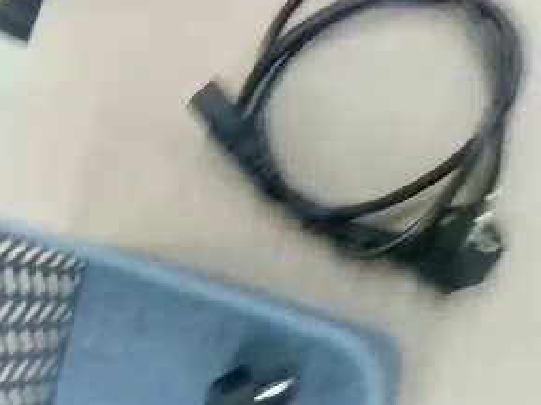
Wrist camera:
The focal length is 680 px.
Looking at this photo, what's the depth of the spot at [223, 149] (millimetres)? I'd say 359 mm.
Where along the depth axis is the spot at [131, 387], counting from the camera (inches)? 15.2 in or so.
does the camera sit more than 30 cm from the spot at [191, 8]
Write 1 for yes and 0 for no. 1
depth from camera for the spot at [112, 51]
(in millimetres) Somewhere near 424 mm.
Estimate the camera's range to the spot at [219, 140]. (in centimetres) Depth: 35.7 cm.
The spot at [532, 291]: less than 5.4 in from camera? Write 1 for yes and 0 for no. 0
